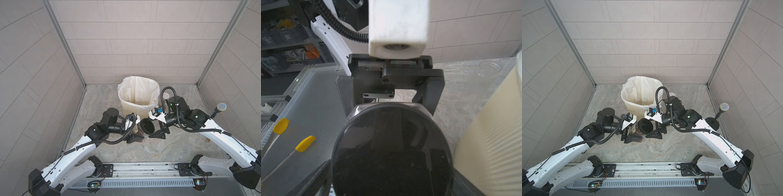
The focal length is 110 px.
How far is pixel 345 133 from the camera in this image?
70 millimetres

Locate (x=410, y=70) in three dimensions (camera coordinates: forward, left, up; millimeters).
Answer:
(130, -22, 28)

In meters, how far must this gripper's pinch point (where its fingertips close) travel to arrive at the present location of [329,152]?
0.40

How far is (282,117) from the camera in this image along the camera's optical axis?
0.51 metres

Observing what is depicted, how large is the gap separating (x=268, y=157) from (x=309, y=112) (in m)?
0.21

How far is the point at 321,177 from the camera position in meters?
0.07

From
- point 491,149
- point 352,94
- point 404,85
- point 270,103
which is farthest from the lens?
point 270,103

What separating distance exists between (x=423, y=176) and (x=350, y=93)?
0.10 m

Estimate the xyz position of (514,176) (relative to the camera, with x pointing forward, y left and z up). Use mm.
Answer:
(131, -142, -84)

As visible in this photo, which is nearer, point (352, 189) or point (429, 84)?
point (352, 189)

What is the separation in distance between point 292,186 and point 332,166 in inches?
17.90

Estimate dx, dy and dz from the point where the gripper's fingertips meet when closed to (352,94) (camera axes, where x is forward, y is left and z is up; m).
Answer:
(0.028, 0.039, 0.058)

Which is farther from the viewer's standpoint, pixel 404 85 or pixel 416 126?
pixel 404 85

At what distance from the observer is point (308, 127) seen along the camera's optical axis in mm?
464

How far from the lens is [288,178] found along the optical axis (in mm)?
345

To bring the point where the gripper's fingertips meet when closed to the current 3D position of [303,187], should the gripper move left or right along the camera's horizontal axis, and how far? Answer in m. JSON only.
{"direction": "left", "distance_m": 0.044}

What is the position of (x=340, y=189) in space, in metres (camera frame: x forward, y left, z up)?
(0.069, 0.034, -0.057)

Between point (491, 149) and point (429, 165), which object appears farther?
point (491, 149)

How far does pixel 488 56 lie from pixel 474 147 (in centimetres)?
64.3

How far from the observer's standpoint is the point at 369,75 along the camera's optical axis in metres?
0.14

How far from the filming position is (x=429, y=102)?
0.418 ft

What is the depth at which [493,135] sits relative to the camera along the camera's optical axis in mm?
181

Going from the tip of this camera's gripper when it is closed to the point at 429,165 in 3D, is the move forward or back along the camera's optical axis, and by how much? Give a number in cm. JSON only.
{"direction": "back", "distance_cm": 1.8}

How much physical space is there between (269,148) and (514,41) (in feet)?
4.00

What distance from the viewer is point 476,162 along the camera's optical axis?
0.696 feet

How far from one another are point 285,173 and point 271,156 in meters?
0.12

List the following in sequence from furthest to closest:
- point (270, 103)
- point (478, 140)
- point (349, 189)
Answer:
1. point (270, 103)
2. point (478, 140)
3. point (349, 189)
